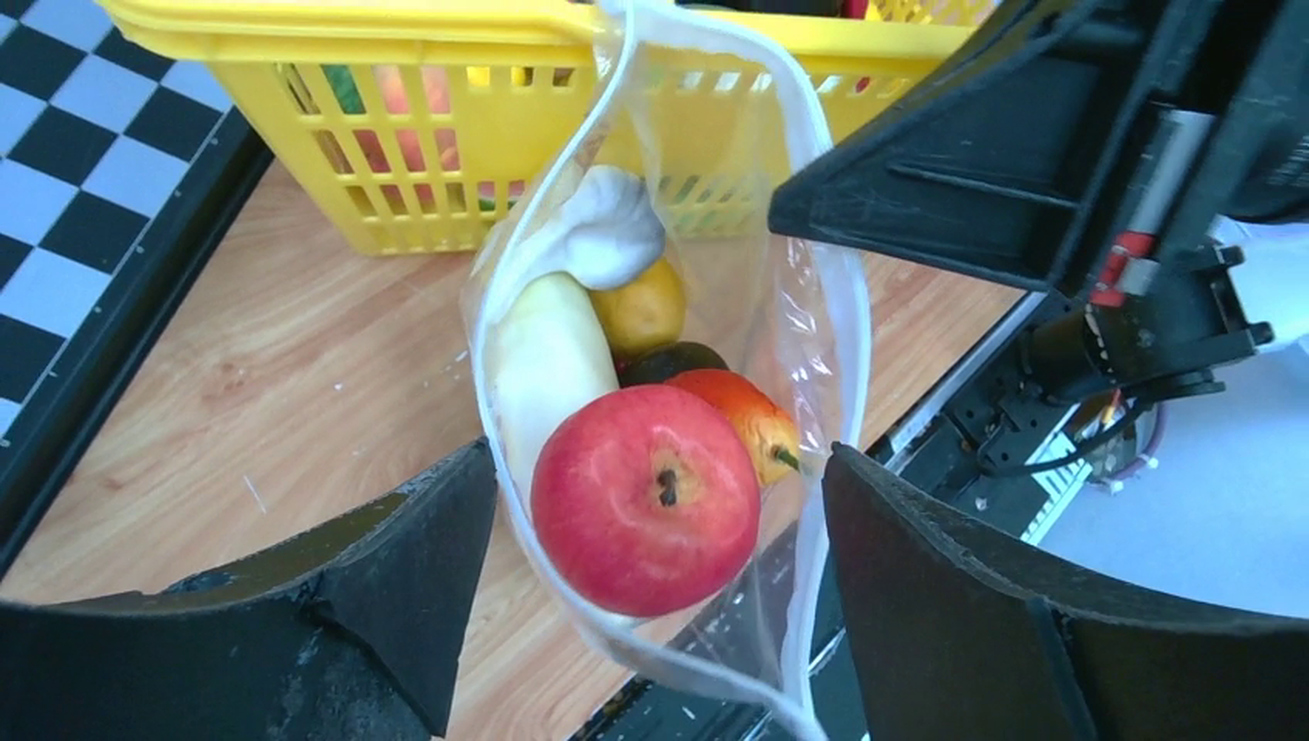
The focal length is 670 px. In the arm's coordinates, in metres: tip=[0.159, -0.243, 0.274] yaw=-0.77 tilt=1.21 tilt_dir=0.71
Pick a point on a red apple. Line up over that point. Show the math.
Red apple: pixel (642, 477)
Spot straight below the gripper: (617, 487)
Offset right in the image ≈ 0.008 m
Offset up in the image ≈ 0.003 m
Image right, in the arm's axes = (cos(yaw), sin(yaw)) = (cos(-0.77), sin(-0.77)) = (0.718, -0.696)
Image up, in the arm's axes = (-sin(yaw), cos(yaw)) = (0.696, 0.718)
Move = offset right × image right + offset up × image up = 0.008 × (0.718, -0.696) + 0.003 × (0.696, 0.718) = (0.008, -0.003) m
New position = tip + move = (0.159, -0.243) + (0.008, -0.003) = (0.167, -0.246) m
Length of the move = √(0.008² + (-0.003)²) = 0.009 m
Lined up to begin with (within 0.02 m)? 0.009 < 0.02, so yes
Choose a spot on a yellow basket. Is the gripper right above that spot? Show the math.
Yellow basket: pixel (479, 101)
Spot straight below the gripper: (617, 487)
Offset right in the image ≈ -0.053 m
Offset up in the image ≈ 0.142 m
Image right, in the arm's axes = (cos(yaw), sin(yaw)) = (cos(-0.77), sin(-0.77)) = (0.718, -0.696)
Image up, in the arm's axes = (-sin(yaw), cos(yaw)) = (0.696, 0.718)
Move = offset right × image right + offset up × image up = -0.053 × (0.718, -0.696) + 0.142 × (0.696, 0.718) = (0.061, 0.139) m
New position = tip + move = (0.159, -0.243) + (0.061, 0.139) = (0.220, -0.104) m
Length of the move = √(0.061² + 0.139²) = 0.152 m
Lined up (within 0.02 m)? 0.152 ≥ 0.02, so no
